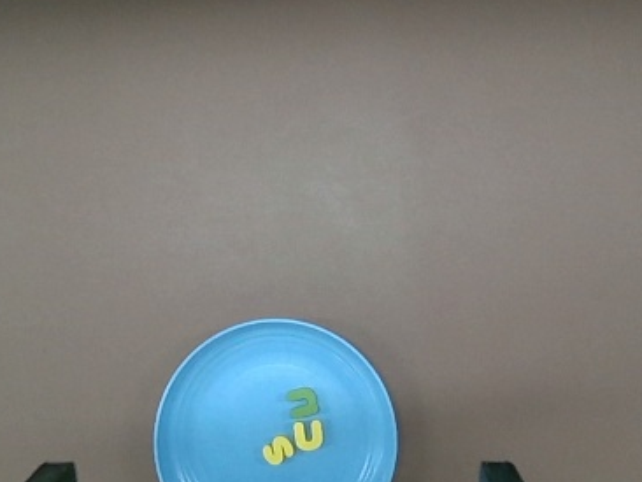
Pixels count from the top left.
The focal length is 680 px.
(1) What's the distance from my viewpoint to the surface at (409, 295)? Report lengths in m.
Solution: 0.591 metres.
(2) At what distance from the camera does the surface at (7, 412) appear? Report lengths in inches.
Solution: 23.1 inches.
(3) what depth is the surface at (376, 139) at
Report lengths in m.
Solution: 0.602 metres.
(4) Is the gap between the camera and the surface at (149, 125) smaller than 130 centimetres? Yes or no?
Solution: Yes.
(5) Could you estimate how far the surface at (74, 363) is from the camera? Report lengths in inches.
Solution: 23.2 inches.
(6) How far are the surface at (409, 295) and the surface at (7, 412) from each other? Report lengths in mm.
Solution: 361 millimetres.
